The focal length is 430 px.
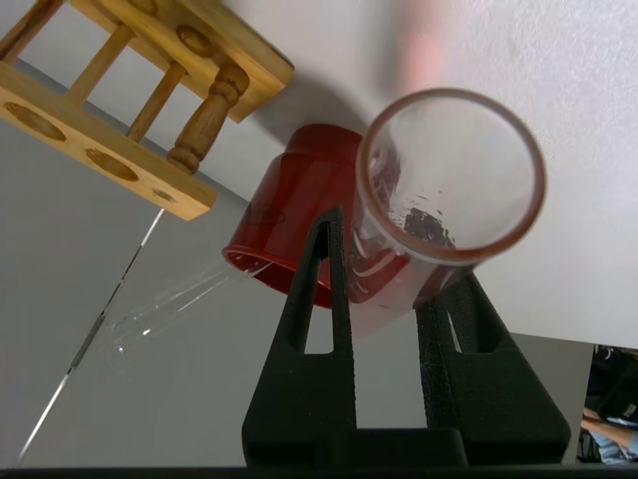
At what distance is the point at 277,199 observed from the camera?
0.758ft

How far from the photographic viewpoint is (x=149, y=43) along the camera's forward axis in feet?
0.729

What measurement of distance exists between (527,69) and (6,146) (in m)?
0.365

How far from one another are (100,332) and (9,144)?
164mm

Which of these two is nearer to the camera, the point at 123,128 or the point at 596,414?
the point at 123,128

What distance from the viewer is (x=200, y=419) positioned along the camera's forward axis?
40.7 centimetres

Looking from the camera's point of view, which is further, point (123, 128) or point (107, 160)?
point (123, 128)

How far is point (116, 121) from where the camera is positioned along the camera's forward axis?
376 millimetres

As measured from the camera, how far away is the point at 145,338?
15.18 inches

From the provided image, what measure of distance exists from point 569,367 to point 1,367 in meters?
0.850

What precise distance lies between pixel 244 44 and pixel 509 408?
18.9 centimetres

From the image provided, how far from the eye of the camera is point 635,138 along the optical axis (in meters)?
0.168

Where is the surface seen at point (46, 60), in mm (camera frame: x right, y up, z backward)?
(-200, 132, -323)

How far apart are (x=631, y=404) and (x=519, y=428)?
6.171 ft

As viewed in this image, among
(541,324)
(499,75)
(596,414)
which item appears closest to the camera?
(499,75)

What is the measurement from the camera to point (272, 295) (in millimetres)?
450

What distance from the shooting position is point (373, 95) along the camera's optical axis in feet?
0.687

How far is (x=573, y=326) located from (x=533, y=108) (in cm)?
29.9

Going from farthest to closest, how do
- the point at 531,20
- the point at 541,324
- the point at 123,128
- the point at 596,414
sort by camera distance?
the point at 596,414 → the point at 541,324 → the point at 123,128 → the point at 531,20

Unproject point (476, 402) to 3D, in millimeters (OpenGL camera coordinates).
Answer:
(27, -27, -71)

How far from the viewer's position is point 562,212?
23.4 cm

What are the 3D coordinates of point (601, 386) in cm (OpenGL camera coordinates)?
(106.1, -55.3, -154.8)

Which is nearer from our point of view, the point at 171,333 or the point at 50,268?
the point at 50,268
